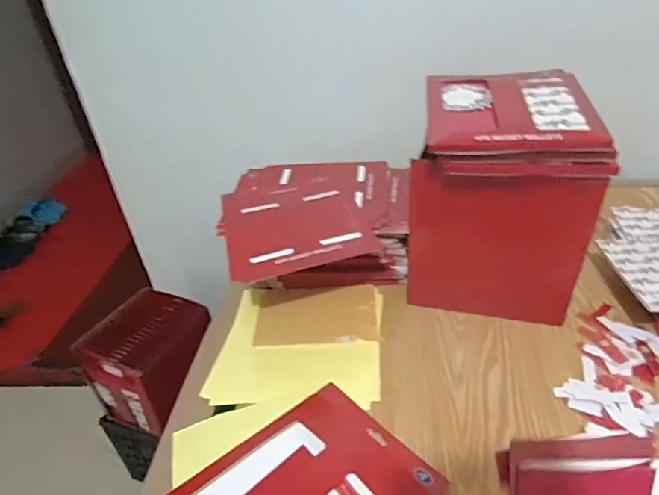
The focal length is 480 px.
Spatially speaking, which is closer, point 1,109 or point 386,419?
point 386,419

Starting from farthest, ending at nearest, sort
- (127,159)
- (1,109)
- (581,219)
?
(1,109), (127,159), (581,219)

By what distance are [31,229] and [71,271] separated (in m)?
0.206

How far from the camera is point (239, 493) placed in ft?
1.525

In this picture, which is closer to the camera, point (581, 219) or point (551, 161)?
point (551, 161)

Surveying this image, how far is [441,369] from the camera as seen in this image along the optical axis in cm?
58.8

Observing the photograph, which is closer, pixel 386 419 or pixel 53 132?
pixel 386 419

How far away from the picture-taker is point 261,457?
0.497 metres

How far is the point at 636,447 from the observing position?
264mm

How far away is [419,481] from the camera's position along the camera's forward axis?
465 mm

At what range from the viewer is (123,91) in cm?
100.6

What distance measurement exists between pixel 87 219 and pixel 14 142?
0.358 m

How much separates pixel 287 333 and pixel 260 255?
113 millimetres

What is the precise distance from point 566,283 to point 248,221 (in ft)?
1.459

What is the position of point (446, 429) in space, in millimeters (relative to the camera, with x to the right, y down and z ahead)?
(134, 206, 518)

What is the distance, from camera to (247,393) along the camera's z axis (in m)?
0.577

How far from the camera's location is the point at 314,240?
65.9cm

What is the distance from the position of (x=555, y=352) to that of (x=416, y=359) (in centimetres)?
18.5

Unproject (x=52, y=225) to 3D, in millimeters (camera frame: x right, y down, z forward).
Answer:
(-1030, -80, 1917)

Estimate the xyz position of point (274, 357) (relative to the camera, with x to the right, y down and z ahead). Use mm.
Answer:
(-68, 143, 621)

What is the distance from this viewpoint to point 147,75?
1005 millimetres

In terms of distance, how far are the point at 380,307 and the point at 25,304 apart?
4.974ft

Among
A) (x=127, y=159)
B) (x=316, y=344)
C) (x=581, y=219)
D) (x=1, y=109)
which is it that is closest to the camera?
(x=581, y=219)
